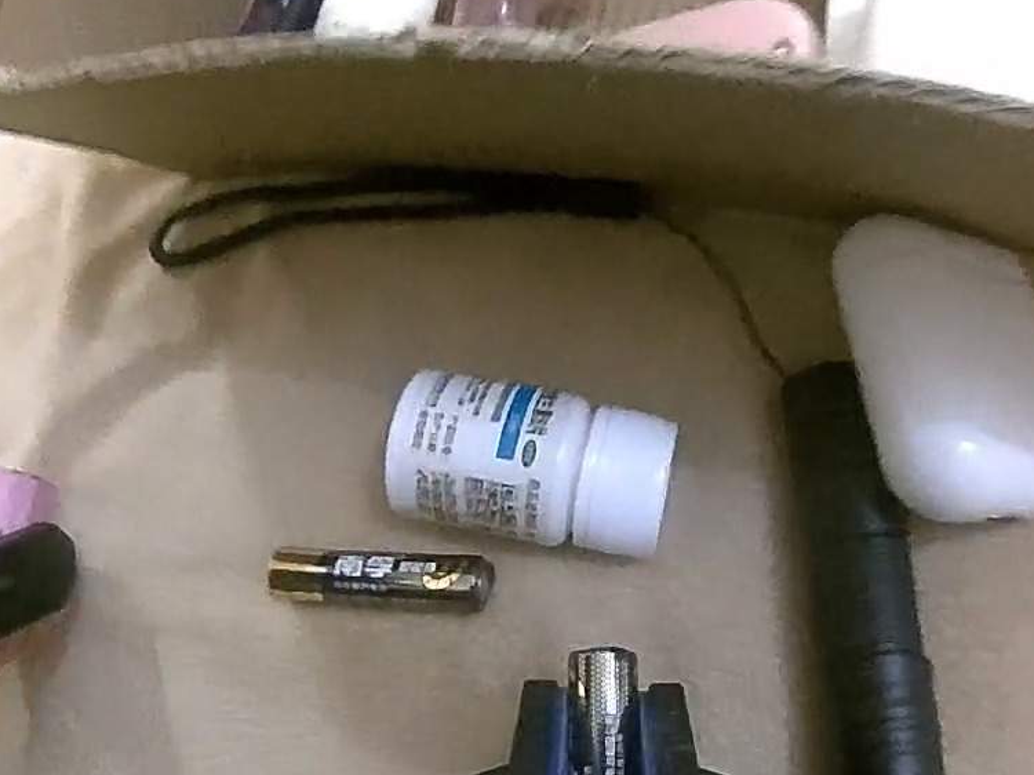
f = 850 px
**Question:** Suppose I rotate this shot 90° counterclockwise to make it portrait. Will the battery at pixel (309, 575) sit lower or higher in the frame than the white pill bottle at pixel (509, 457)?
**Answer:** lower

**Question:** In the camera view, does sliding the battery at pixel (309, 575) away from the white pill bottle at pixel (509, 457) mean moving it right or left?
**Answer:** left

